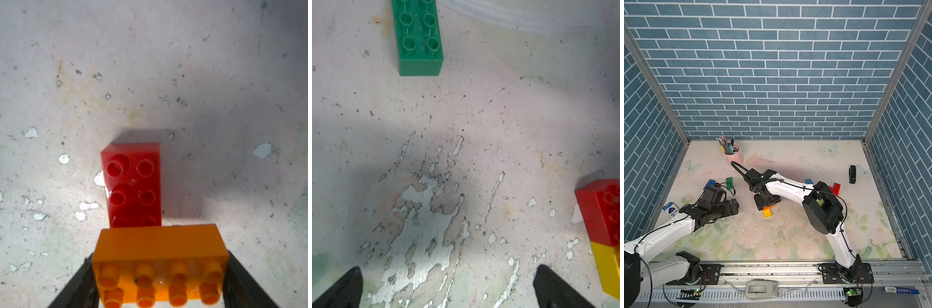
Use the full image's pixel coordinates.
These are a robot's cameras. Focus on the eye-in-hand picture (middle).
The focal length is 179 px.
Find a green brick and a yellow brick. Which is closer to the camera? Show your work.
Green brick: pixel (419, 35), depth ≈ 12.6 cm
Yellow brick: pixel (613, 274), depth ≈ 15.5 cm
Compare the depths: 12.6 < 15.5
Answer: green brick
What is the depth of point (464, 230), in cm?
14.3
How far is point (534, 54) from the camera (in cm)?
17.1
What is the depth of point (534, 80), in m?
0.169
